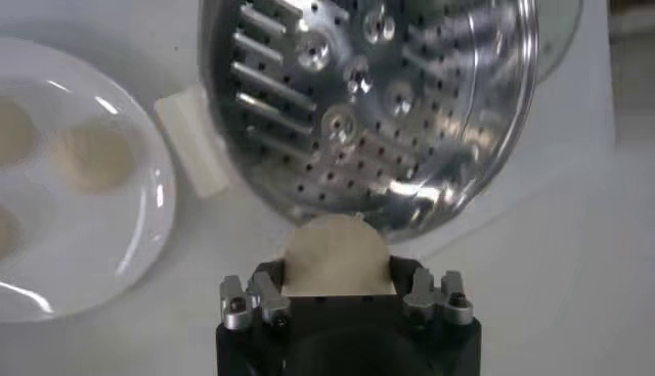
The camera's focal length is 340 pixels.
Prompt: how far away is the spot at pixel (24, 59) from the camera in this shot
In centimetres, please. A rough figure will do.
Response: 35cm from the camera.

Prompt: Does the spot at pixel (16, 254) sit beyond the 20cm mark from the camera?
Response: Yes

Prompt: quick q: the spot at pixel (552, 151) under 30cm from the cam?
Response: No

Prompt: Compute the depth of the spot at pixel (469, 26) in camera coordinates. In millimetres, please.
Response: About 364mm.

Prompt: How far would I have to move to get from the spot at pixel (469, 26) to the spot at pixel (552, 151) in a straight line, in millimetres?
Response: My estimate is 406mm.

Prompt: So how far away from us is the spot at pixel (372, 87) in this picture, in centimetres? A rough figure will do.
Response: I'd say 35cm.

